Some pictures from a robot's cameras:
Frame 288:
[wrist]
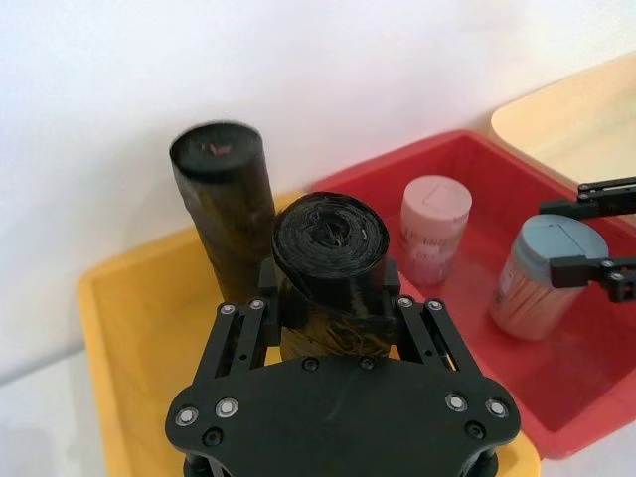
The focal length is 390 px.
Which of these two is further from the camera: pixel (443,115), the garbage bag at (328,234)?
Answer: Pixel (443,115).
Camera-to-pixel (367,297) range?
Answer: Around 13.9 centimeters.
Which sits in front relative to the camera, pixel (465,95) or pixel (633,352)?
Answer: Pixel (633,352).
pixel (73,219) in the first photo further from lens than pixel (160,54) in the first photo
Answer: Yes.
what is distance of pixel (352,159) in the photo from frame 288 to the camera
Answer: Around 34.3 centimeters.
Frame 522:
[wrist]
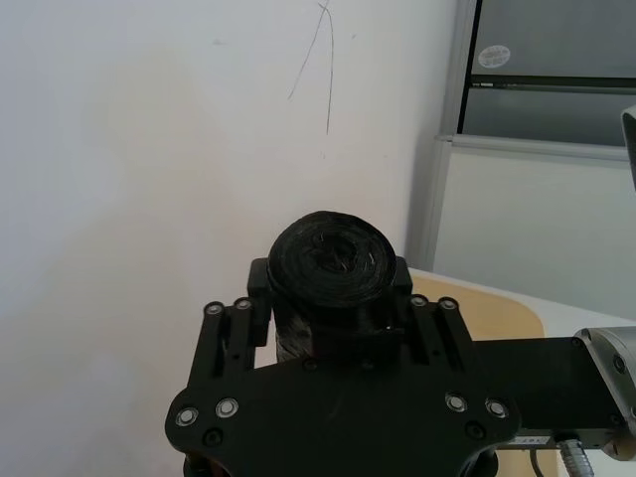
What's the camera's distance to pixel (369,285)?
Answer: Around 14.3 centimeters.
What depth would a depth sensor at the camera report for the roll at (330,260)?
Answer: Around 15.1 centimeters.
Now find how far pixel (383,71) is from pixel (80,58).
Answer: Around 48.0 centimeters.
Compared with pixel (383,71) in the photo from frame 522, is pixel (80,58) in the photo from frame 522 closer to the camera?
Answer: Yes.
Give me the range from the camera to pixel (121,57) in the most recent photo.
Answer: Around 19.3 centimeters.
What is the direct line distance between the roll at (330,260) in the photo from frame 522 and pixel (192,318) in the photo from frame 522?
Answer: Around 15.8 centimeters.
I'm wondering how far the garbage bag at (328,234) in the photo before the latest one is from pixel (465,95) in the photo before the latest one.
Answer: Around 30.3 centimeters.
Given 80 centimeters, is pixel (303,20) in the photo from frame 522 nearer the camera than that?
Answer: Yes.
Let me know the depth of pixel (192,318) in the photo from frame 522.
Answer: Around 27.1 centimeters.
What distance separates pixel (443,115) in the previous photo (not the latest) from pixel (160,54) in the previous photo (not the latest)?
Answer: Around 26.7 centimeters.
